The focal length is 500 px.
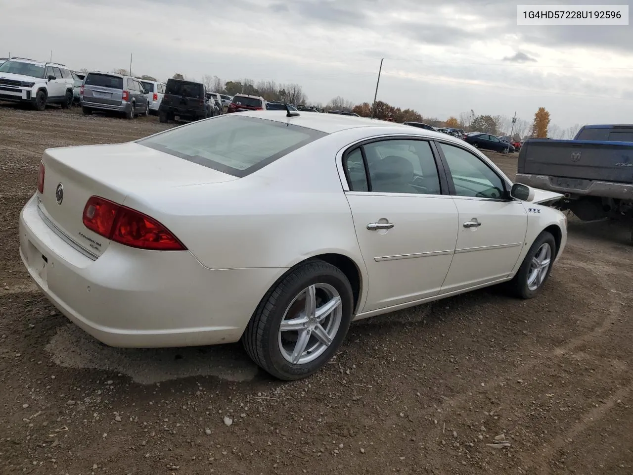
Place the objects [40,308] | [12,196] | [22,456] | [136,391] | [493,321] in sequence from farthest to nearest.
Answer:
[12,196] → [493,321] → [40,308] → [136,391] → [22,456]

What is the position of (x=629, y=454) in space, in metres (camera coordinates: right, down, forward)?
(1.73, 1.20, 2.78)

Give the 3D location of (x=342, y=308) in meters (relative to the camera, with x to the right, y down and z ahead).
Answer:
(0.16, 0.44, 3.08)

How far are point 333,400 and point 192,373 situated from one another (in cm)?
83

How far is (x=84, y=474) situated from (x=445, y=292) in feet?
8.97

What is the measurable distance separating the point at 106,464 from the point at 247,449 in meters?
0.62

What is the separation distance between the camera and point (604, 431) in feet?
9.70

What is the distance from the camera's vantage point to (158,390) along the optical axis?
8.95 ft

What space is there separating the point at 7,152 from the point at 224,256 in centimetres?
764

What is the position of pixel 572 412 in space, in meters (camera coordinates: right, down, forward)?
(1.57, 1.08, 3.09)

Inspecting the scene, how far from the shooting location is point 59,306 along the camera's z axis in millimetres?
2564

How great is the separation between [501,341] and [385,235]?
5.07ft

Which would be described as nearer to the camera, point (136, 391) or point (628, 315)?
point (136, 391)

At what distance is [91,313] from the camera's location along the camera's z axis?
2375mm

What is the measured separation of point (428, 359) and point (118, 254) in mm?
2195

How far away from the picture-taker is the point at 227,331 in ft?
8.57

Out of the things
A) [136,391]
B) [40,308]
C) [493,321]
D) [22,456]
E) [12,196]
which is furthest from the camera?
[12,196]

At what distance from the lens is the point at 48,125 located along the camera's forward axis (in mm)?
13953

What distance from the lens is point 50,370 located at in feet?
9.04

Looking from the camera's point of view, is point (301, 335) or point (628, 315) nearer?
point (301, 335)

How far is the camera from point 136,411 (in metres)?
2.54

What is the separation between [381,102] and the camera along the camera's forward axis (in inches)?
2847

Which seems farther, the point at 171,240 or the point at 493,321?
the point at 493,321
